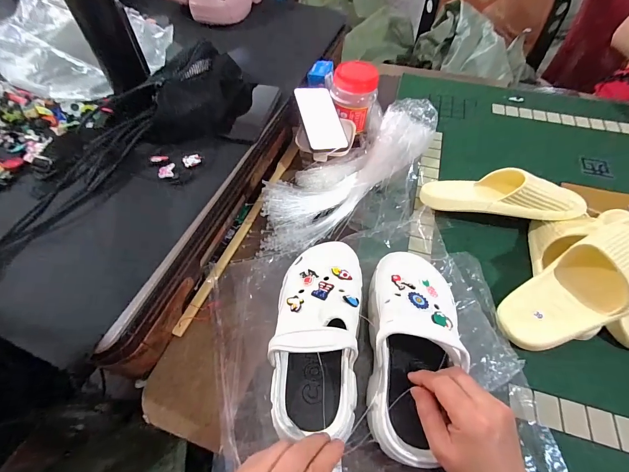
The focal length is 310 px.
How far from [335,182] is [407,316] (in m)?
0.301

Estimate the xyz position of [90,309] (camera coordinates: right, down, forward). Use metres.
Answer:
(-0.261, 0.086, 0.364)

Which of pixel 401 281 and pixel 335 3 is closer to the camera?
pixel 401 281

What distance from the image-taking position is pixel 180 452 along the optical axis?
0.570 m

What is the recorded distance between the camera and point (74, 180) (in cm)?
45.2

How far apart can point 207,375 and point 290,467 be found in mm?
196

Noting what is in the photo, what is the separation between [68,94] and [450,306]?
0.704 metres

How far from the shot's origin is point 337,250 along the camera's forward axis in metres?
0.451

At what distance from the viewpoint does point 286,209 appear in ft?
1.711

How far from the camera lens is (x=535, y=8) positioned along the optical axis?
3.580ft

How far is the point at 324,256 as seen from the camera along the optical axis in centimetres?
44.5

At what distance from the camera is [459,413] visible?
27.8 centimetres

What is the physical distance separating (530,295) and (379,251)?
8.73 inches

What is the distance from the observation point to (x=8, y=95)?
529 millimetres

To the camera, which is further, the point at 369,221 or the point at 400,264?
the point at 369,221

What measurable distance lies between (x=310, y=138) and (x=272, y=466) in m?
0.489

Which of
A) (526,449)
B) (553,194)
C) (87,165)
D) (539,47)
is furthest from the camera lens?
(539,47)

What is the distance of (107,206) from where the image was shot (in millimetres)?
447

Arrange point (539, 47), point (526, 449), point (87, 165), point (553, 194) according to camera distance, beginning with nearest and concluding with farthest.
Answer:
point (526, 449), point (87, 165), point (553, 194), point (539, 47)

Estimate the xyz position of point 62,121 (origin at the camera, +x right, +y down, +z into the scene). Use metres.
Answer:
(-0.414, -0.187, 0.513)

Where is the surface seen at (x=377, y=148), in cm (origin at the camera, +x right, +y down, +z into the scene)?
(12.4, -17.1, 61.4)

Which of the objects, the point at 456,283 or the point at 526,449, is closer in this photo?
the point at 526,449

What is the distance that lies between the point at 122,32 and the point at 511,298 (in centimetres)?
72.9
